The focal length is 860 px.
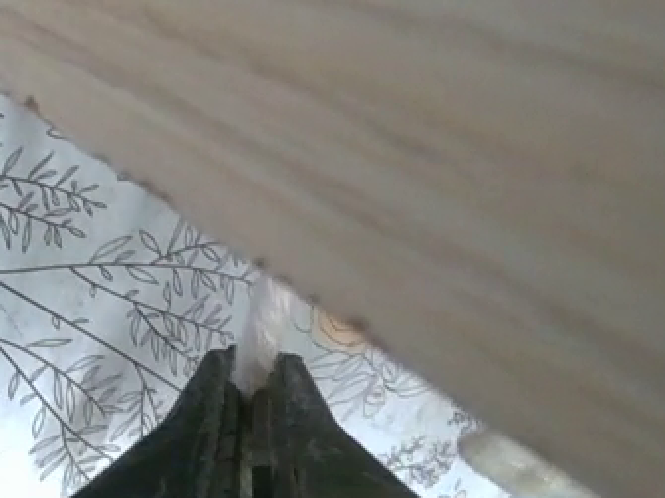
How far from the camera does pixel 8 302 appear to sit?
6.07 inches

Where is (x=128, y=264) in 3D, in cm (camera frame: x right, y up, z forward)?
(-4.1, -0.3, 16.9)

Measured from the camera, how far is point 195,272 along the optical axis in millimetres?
181

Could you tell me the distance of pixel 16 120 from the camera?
14.1 centimetres

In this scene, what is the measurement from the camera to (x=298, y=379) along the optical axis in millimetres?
118

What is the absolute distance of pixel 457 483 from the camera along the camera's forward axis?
29.3 centimetres

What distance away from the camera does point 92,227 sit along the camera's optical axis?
0.160 metres

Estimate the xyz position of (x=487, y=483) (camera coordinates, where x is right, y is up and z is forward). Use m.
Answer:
(0.054, -0.083, 0.306)

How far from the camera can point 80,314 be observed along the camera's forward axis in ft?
0.543

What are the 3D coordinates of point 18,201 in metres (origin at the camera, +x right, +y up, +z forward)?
(-0.056, 0.008, 0.148)

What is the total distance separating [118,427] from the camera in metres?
0.184

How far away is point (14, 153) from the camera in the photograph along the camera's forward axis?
0.144 metres
